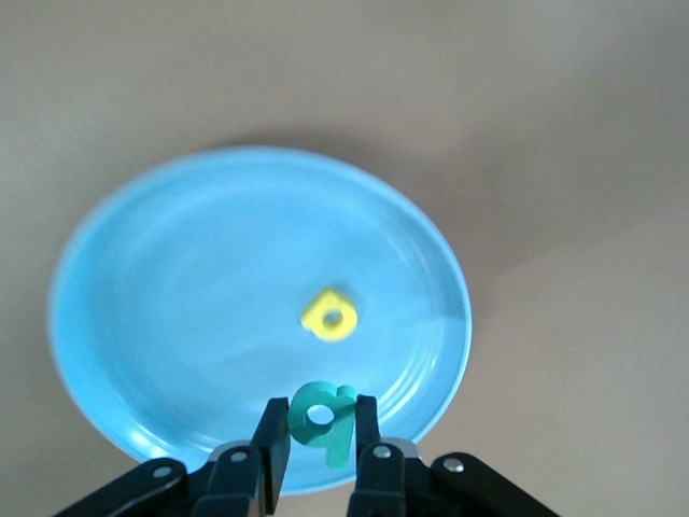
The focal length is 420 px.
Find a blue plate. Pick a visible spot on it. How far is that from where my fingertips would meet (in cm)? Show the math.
Where the fingertips would meet: pixel (321, 420), depth ~ 16.4 cm
Blue plate: pixel (185, 284), depth ~ 20.2 cm
Forward = object depth - fingertip depth = 20.2 - 16.4 = 3.8 cm
Right of the fingertips ~ -6.9 cm
Down from the fingertips ~ -5.2 cm
Total distance = sqrt(forward**2 + right**2 + down**2) = sqrt(3.8**2 + (-6.9)**2 + (-5.2)**2) = 9.4 cm
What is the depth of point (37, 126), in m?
0.17
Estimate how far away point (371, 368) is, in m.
0.23
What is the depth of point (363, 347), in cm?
22.7
